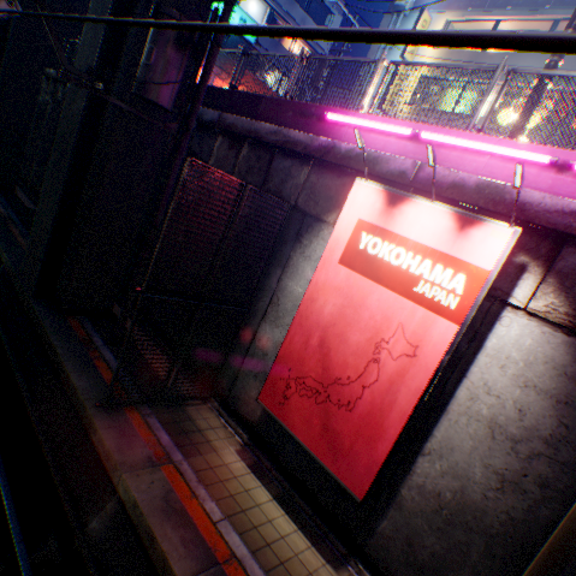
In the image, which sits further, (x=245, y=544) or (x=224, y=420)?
(x=224, y=420)

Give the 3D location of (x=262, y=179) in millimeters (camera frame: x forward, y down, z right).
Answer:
(9007, -2429, -565)

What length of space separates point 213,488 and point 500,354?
5.09 metres

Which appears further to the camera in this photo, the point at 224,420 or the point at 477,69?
the point at 224,420

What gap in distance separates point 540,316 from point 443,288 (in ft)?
4.25

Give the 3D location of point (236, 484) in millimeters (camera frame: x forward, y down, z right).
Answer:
(6743, 3562, -934)

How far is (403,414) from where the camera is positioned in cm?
526

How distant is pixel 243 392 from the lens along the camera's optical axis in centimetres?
843

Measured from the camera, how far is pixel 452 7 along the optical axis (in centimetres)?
2165

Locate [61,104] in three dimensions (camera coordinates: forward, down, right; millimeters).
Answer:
(19798, -8846, -10966)

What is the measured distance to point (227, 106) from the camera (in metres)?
11.0

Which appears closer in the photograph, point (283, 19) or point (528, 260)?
point (528, 260)

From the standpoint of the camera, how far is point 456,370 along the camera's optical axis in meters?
5.53

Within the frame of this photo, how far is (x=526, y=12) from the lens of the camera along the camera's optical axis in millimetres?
18980

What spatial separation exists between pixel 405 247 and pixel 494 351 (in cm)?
193

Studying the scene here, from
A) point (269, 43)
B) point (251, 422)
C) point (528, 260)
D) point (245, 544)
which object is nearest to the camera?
point (528, 260)

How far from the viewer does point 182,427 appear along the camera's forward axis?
768cm

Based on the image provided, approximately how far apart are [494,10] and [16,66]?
75.3 feet

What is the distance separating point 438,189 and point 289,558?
6137 millimetres

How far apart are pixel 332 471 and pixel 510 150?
18.1ft

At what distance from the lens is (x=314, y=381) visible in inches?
251

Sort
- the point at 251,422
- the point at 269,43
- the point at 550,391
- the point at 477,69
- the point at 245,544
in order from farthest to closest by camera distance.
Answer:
the point at 269,43
the point at 251,422
the point at 477,69
the point at 245,544
the point at 550,391

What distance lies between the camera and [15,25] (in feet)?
59.3
